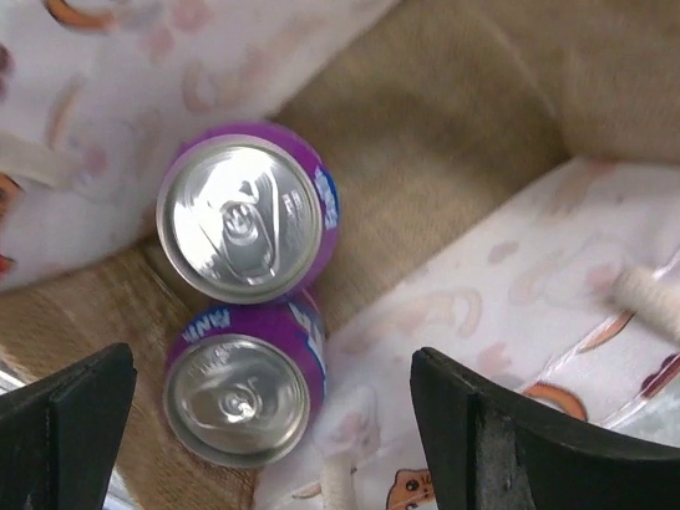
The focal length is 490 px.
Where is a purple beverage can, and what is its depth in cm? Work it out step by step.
Position in the image: (247, 202)
Endpoints: (157, 213), (339, 213)
Size in the image = 339 - 157 = 182 px
Actual size ≈ 6.1 cm
Depth = focal length * actual size / size in the image = 490 * 6.1 / 182 = 16.4 cm
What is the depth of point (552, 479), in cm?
7.1
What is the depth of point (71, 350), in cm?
15.8
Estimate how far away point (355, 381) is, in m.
0.21
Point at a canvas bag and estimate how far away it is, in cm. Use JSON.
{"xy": [465, 118], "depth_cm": 24.9}
